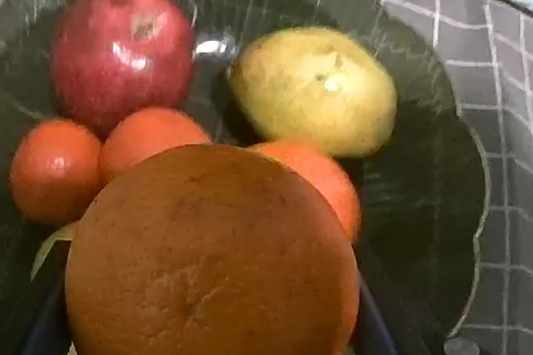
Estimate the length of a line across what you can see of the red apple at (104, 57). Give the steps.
True size ≈ 6.6 cm
Edges: (52, 79), (190, 23)
Size in the image = √((190 - 52)² + (79 - 23)²) = 149 px
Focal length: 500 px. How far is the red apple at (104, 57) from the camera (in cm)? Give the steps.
Distance from the camera = focal length · true size / size in the image = 500 · 6.6 / 149 = 22.1 cm
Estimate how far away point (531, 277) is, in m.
0.220
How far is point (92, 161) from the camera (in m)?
0.204
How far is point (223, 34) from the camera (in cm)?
28.0
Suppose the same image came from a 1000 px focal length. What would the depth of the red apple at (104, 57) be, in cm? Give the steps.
Distance from the camera = focal length · true size / size in the image = 1000 · 6.6 / 149 = 44.3 cm
